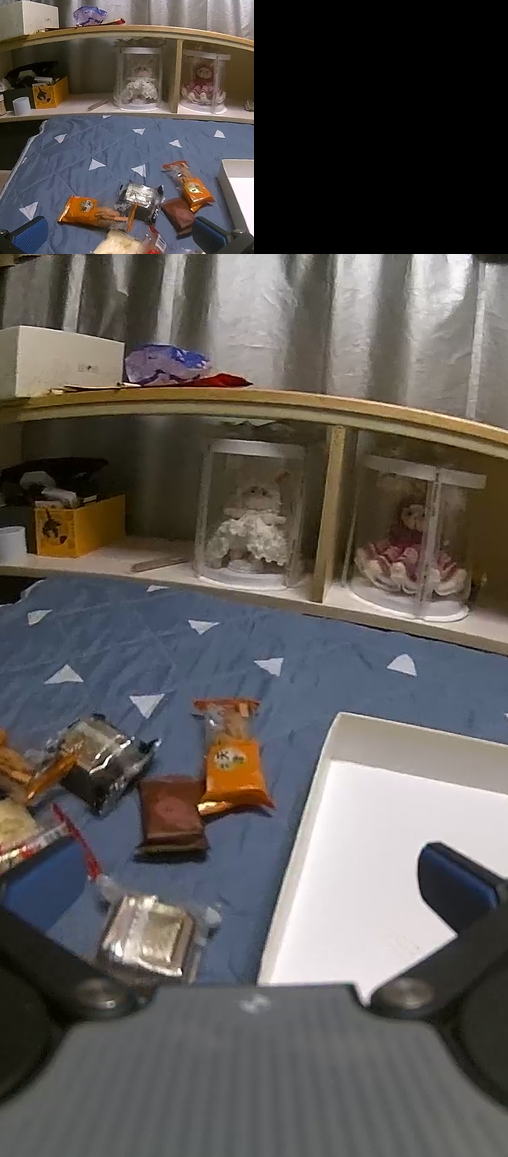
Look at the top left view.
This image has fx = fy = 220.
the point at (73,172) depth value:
18.1 inches
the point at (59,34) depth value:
24.3 inches
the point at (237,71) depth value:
35.3 inches
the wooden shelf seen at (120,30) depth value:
24.2 inches
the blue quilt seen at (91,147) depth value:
21.6 inches
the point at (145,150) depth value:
21.4 inches
